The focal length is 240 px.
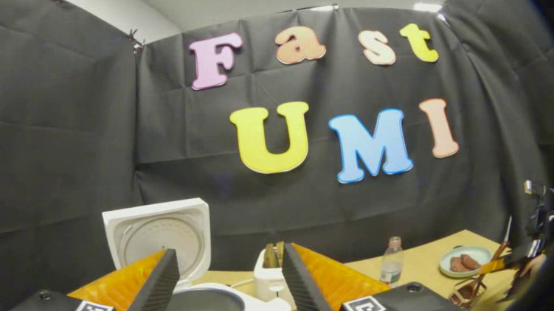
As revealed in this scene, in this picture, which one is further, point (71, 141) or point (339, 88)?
point (339, 88)

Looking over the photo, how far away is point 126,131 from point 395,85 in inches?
54.33

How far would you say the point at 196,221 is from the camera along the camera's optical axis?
506 mm

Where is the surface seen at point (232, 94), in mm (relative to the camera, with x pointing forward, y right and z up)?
(1059, -205, 326)

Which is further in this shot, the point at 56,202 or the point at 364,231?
the point at 364,231

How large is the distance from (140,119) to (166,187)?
17.58 inches

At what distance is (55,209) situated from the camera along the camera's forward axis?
0.546 metres

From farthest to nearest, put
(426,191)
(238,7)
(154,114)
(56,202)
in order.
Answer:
(238,7) > (154,114) > (426,191) > (56,202)

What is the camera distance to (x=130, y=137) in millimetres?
1045

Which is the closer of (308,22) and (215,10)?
(308,22)

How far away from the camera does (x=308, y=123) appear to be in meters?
1.022

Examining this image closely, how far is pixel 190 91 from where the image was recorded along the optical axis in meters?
1.075

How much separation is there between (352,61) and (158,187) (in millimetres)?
1170

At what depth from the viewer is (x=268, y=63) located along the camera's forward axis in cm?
107.0

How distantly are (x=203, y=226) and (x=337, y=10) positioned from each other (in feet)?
4.509

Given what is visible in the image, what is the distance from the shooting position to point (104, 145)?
0.854m

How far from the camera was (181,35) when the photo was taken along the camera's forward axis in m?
1.143

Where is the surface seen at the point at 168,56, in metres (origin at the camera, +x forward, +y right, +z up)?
(1.124, -0.593, 0.647)

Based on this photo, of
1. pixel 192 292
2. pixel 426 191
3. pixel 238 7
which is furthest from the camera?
pixel 238 7

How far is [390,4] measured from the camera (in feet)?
7.223

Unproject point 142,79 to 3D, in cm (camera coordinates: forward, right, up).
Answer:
(111.6, -74.9, 50.0)

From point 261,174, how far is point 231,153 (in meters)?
0.169

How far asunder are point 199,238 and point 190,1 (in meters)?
2.926
